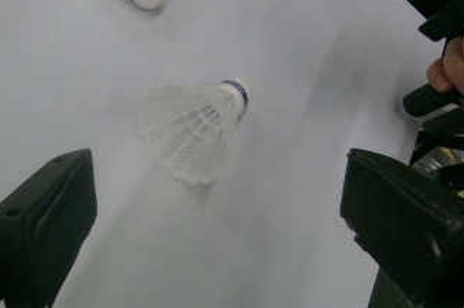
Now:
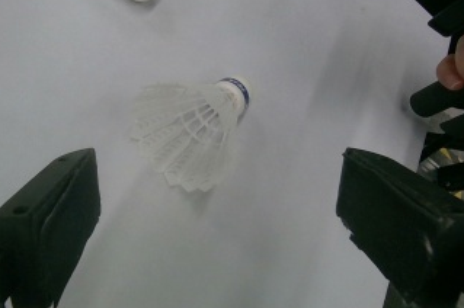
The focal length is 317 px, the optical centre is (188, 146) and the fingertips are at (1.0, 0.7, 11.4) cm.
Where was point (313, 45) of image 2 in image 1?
[310, 49]
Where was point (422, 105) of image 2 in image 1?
[414, 105]
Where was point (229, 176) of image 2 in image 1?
[228, 170]
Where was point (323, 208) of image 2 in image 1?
[320, 202]
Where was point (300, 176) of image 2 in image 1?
[297, 172]
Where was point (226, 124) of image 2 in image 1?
[227, 123]
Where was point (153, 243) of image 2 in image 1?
[158, 232]
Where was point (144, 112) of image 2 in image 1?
[151, 112]
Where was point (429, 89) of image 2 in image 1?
[422, 90]
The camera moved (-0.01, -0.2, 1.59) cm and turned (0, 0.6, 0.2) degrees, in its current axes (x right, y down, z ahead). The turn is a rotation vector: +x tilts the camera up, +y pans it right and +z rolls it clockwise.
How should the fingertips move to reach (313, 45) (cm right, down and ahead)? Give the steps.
Same point in image 1: (310, 49)
Lens distortion: small
Corrected for the turn = (310, 49) rotated by (0, -0.6, -0.2) degrees = (306, 49)
Parallax in x = 306 − 313 = -7 px, too small to triangulate
Depth by eye ≈ 26.8 cm
Right of the camera = (x − centre x) × depth / focal length = (313 − 188) × 26.8 / 317 = 10.6 cm
Down from the camera = (y − centre y) × depth / focal length = (45 − 146) × 26.8 / 317 = -8.5 cm
Offset = (right, down, depth) − fingertips = (10.6, -8.5, 26.8) − (1.0, 0.7, 11.4) = (9.6, -9.2, 15.4) cm
Would closing now pinch that exact spot? no
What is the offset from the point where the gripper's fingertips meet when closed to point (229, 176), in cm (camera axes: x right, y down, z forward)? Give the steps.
Same point in image 1: (228, 170)
Lens distortion: small
Corrected for the turn = (228, 170) rotated by (0, -0.6, -0.2) degrees = (225, 170)
Parallax in y = 170 − 176 = -6 px, too small to triangulate
Depth by eye ≈ 20.2 cm
Right of the camera = (x − centre x) × depth / focal length = (229 − 188) × 20.2 / 317 = 2.6 cm
Down from the camera = (y − centre y) × depth / focal length = (176 − 146) × 20.2 / 317 = 1.9 cm
Offset = (right, down, depth) − fingertips = (2.6, 1.9, 20.2) − (1.0, 0.7, 11.4) = (1.6, 1.2, 8.8) cm
Would closing now pinch that exact spot? no
